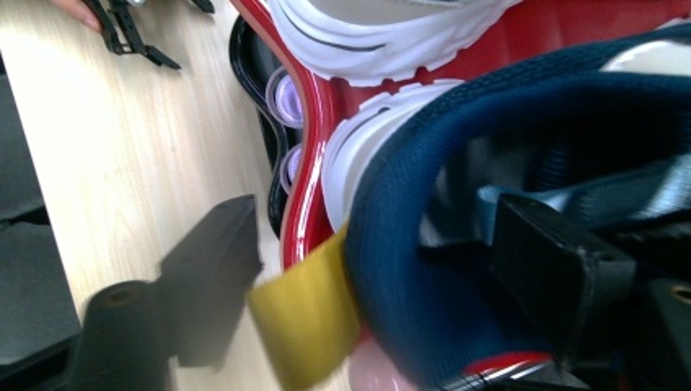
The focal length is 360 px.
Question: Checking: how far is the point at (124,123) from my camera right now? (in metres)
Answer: approximately 0.422 metres

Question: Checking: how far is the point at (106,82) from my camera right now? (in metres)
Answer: approximately 0.414 metres

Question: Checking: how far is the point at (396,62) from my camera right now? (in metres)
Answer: approximately 0.137 metres

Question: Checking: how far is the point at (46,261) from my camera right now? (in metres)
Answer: approximately 0.501 metres

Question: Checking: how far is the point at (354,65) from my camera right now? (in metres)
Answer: approximately 0.137 metres

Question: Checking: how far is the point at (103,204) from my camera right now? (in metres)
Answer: approximately 0.423 metres

